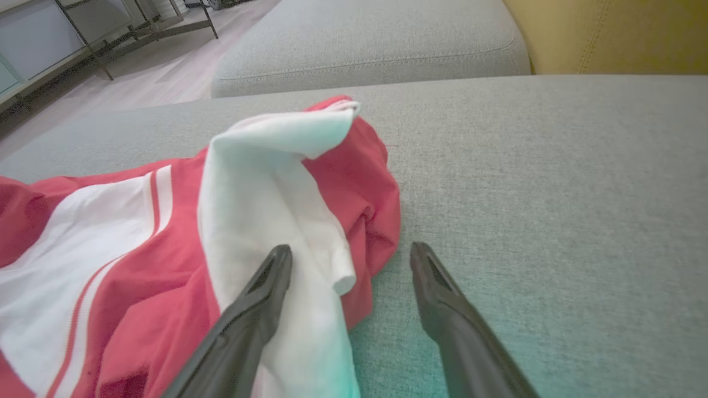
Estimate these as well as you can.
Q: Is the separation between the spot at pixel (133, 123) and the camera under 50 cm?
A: yes
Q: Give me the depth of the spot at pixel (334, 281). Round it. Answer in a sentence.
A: I'd say 10 cm.
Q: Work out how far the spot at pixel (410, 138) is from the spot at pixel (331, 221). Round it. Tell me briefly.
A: approx 13 cm
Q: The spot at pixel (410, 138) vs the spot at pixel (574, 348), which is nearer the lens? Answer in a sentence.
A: The spot at pixel (574, 348) is closer.
